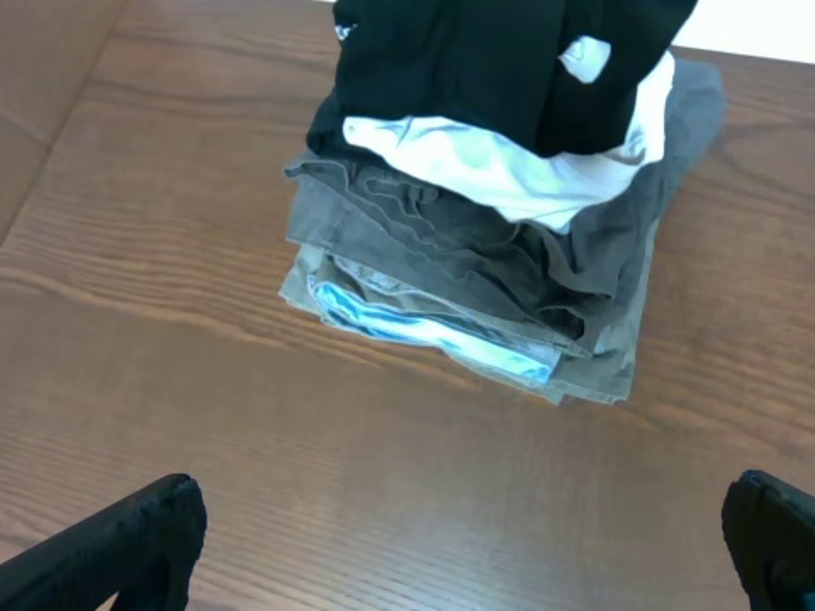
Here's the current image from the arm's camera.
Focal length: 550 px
How far do I shift left or right to line up with the cloth near (455, 155)? Answer in a sentence.
The left/right gap between the gripper fingers and the cloth near (455, 155) measures 0.007 meters to the left.

How far should I advance the hand so its fingertips are level with the cloth near (455, 155)? Answer in a sentence.
Looking down the gripper's axis, the fingertips are behind the cloth near (455, 155) by 0.301 meters.

